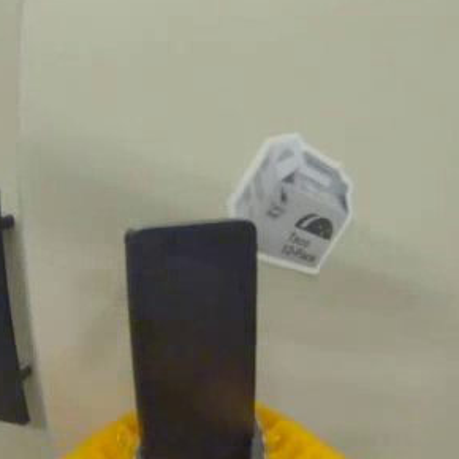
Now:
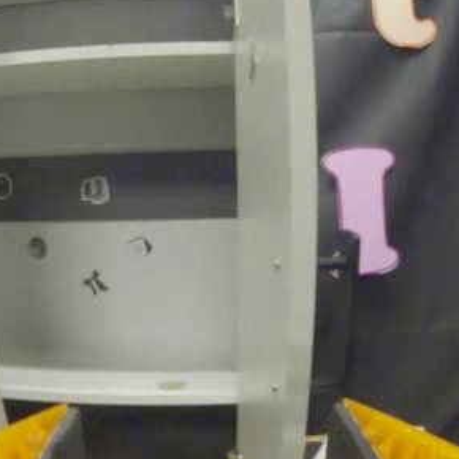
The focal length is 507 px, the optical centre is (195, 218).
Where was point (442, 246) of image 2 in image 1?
out of view
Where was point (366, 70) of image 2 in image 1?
out of view
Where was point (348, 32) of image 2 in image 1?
out of view
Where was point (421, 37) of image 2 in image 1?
out of view
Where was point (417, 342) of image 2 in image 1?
out of view
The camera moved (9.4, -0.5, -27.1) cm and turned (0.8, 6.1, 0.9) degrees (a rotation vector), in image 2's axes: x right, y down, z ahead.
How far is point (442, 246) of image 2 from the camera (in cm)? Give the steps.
In image 1: out of view, so can't triangulate
Estimated depth ≈ 110.6 cm
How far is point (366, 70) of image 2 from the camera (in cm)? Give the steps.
In image 1: out of view, so can't triangulate
Estimated depth ≈ 105.9 cm
